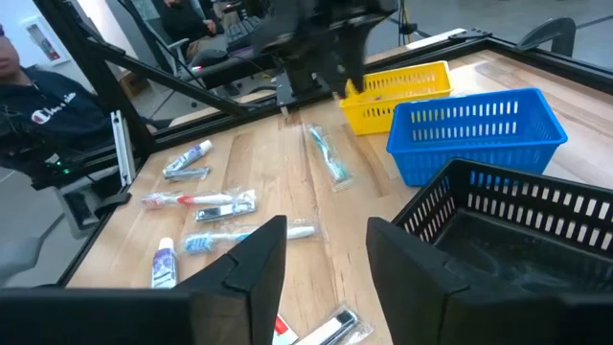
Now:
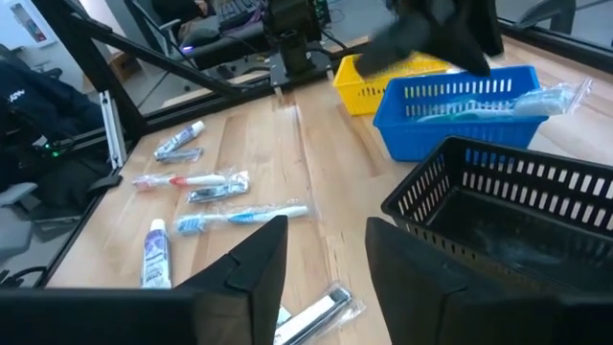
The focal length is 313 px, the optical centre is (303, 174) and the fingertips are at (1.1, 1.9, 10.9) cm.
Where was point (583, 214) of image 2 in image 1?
[590, 237]
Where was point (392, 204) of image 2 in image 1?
[399, 224]
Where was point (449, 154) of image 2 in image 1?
[454, 176]
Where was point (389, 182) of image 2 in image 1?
[395, 203]
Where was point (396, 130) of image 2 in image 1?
[406, 155]
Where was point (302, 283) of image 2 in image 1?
[309, 305]
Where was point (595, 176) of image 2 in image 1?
[599, 200]
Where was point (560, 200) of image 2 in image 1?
[566, 223]
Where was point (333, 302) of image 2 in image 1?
[340, 324]
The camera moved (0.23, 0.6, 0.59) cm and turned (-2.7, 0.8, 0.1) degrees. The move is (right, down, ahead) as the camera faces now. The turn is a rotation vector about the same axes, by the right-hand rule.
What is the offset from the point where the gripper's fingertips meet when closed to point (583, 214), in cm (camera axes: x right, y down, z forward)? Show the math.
Match in image 1: (590, 237)
Lens distortion: small
With the camera's turn undone = (590, 237) rotated by (2.7, -0.8, -0.1) degrees = (580, 221)
Shift in y = 221 - 214 = 7 px, too small to triangulate
Depth ~ 22.7 cm
Right of the camera ~ 20.6 cm
Down from the camera ~ 2.9 cm
Offset = (right, down, depth) - fingertips = (20.6, 2.9, 22.7) - (1.1, 1.9, 10.9) = (19.5, 1.0, 11.8) cm
If I closed now, would that point be between the fingertips? no
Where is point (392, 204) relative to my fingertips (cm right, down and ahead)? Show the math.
Match in image 1: (399, 224)
Lens distortion: small
With the camera's turn undone = (399, 224) rotated by (2.7, -0.8, -0.1) degrees = (394, 209)
Shift in y = 209 - 204 = 5 px, too small to triangulate
Depth ~ 24.4 cm
Right of the camera = (x - centre x) * depth / focal length = (392 - 303) * 24.4 / 313 = 6.9 cm
Down from the camera = (y - centre y) * depth / focal length = (204 - 174) * 24.4 / 313 = 2.3 cm
Offset = (right, down, depth) - fingertips = (6.9, 2.3, 24.4) - (1.1, 1.9, 10.9) = (5.8, 0.4, 13.5) cm
If I closed now, would that point be between the fingertips? no
